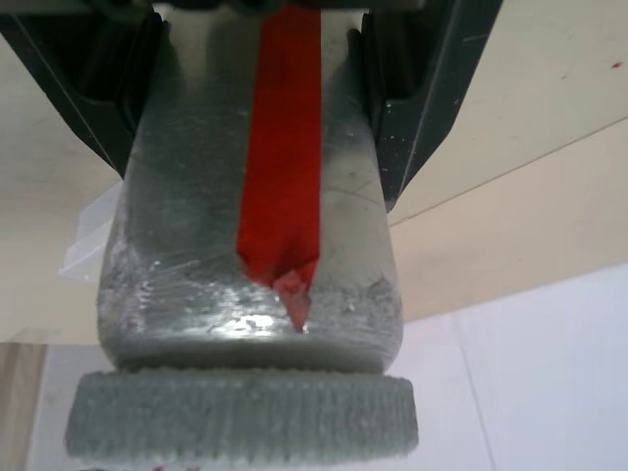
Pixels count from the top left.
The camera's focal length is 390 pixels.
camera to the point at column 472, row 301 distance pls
60.2 centimeters
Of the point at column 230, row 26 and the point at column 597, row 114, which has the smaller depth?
the point at column 230, row 26
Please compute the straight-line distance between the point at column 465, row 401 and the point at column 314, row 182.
64.8 centimeters
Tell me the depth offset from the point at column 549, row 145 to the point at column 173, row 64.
-17.6 centimeters
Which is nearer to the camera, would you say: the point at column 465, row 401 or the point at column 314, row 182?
the point at column 314, row 182
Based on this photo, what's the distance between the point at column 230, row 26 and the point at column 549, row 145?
23.9 centimeters
